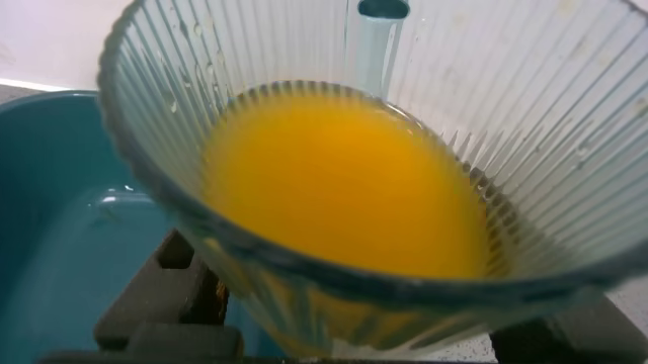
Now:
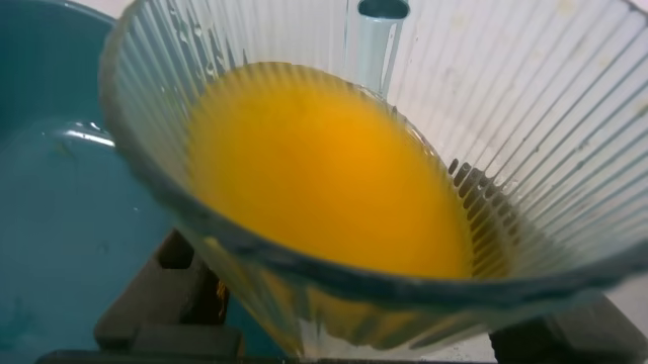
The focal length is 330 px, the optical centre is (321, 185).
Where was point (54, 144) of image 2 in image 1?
[99, 211]
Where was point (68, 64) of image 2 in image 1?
[93, 141]
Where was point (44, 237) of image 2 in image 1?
[104, 292]
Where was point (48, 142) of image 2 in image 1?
[94, 210]
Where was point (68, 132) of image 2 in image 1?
[108, 199]
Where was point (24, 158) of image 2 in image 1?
[79, 228]
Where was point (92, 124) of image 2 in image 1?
[126, 187]
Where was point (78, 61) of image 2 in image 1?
[100, 137]
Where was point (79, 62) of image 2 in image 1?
[101, 137]
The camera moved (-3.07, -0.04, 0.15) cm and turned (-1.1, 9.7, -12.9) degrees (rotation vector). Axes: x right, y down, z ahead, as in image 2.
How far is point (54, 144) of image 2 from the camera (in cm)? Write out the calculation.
In image 1: (99, 211)
Lens distortion: small
Corrected for the turn = (99, 211) rotated by (1.1, -9.7, 12.9) degrees = (7, 144)
Disparity in x = 7 - 54 = -47 px
Pixels from centre = 7 - 321 = -314 px
Depth = (focal length · move right - pixels from centre · move ahead) / disparity = (330 · (-3.07) - (-314) · 0.15) / (-47) = (-1013.1 - (-47.1)) / (-47) = -966 / (-47) = 20.6 cm
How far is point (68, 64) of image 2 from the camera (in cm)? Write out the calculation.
In image 1: (93, 141)
Lens distortion: small
Corrected for the turn = (93, 141) rotated by (1.1, -9.7, 12.9) degrees = (18, 63)
Disparity in x = 18 - 68 = -50 px
Pixels from centre = 18 - 321 = -303 px
Depth = (focal length · move right - pixels from centre · move ahead) / disparity = (330 · (-3.07) - (-303) · 0.15) / (-50) = (-1013.1 - (-45.45)) / (-50) = -967.65 / (-50) = 19.4 cm
